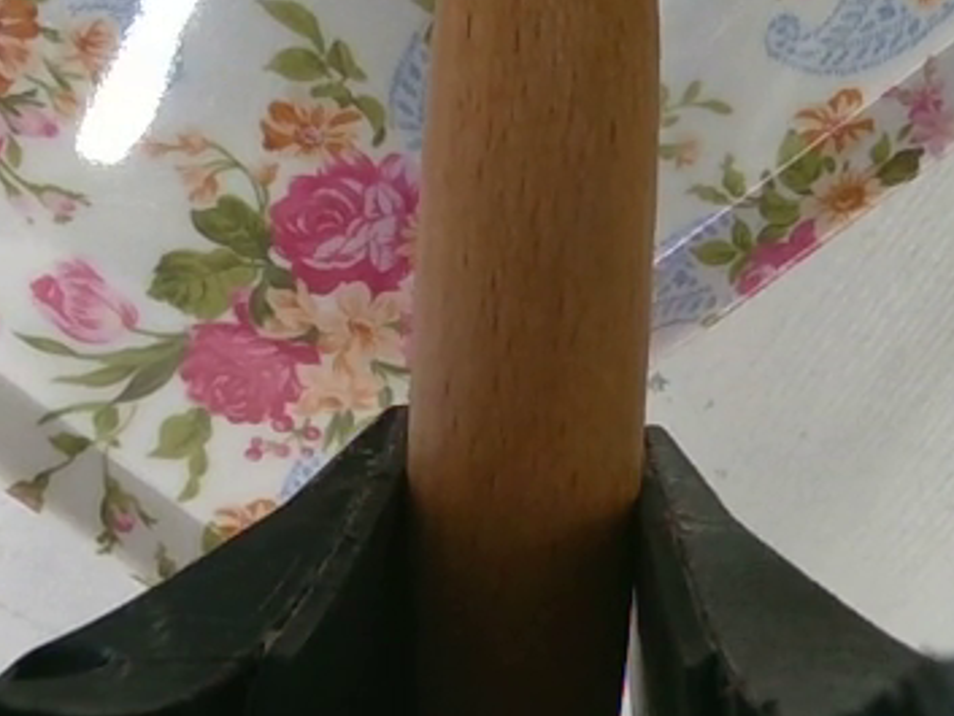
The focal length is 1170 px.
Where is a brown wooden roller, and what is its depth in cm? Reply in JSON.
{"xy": [544, 39], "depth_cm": 10.5}
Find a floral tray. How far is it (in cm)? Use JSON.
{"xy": [12, 136], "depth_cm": 21.3}
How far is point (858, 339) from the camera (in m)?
0.26
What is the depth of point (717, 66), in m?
0.22
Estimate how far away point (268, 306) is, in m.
0.24
